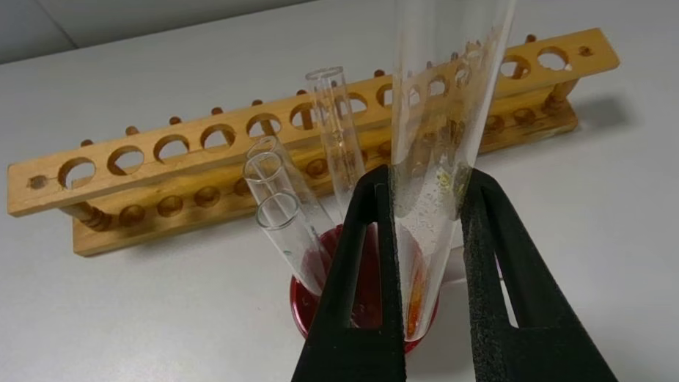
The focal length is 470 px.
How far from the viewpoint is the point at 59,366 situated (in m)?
0.347

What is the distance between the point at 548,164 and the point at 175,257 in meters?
0.310

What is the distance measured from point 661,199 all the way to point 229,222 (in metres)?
0.349

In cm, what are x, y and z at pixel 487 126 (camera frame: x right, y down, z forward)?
(12.6, -5.5, 39.1)

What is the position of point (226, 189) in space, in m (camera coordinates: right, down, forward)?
(-0.088, -0.001, 0.382)

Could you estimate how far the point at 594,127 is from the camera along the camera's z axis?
0.396 meters

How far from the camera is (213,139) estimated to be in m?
0.420

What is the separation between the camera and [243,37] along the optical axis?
0.474 metres

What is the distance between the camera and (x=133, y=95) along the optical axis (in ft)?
1.480

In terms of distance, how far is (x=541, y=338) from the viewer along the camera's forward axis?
0.076 meters

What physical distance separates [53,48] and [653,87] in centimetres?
57.7

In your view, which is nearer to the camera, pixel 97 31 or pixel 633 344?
pixel 633 344

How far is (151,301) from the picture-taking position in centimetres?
36.2

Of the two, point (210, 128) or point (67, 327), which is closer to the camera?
point (210, 128)

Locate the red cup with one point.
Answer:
(309,298)

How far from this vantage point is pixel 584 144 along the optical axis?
38.9 centimetres

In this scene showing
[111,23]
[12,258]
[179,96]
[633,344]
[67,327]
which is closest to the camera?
[633,344]

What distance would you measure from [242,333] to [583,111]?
0.341 metres
